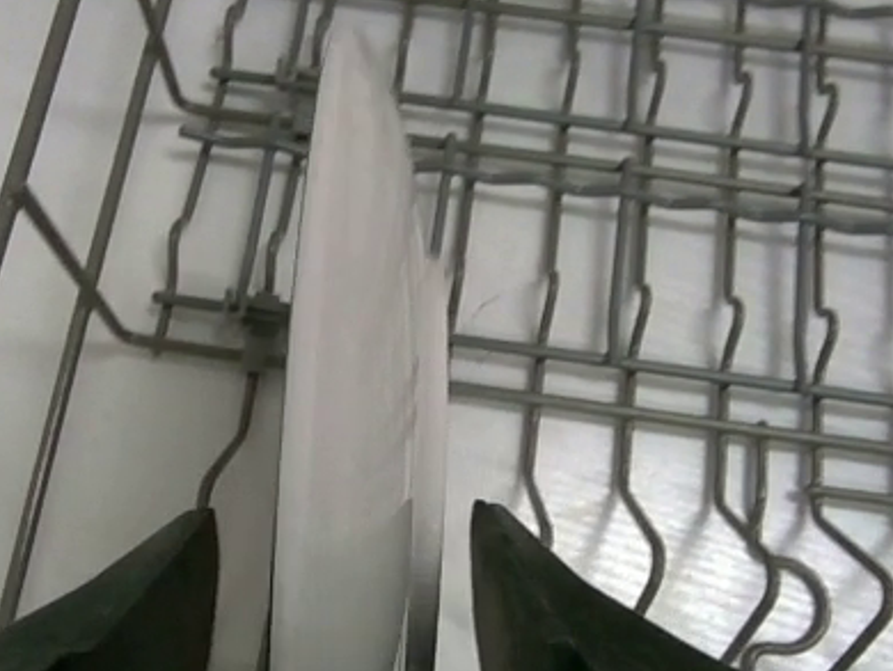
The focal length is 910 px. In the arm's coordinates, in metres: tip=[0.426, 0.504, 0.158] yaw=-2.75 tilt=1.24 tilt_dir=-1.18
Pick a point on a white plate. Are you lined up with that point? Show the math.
White plate: at (337, 610)
Where the gripper would land if lowered straight down: (343, 528)
Gap right in the image ≈ -0.001 m
Gap up in the image ≈ -0.017 m
Image right, in the arm's axes = (cos(yaw), sin(yaw)) = (cos(-2.75), sin(-2.75)) = (-0.924, -0.382)
Image up, in the arm's axes = (-sin(yaw), cos(yaw)) = (0.382, -0.924)
Move = gap right × image right + gap up × image up = -0.001 × (-0.924, -0.382) + (-0.017) × (0.382, -0.924) = (-0.006, 0.016) m
Goal = tip + move = (0.426, 0.504) + (-0.006, 0.016) = (0.420, 0.520) m
Distance to move = √((-0.006)² + 0.016²) = 0.017 m
Lined up (within 0.02 m)? 0.017 < 0.02, so yes
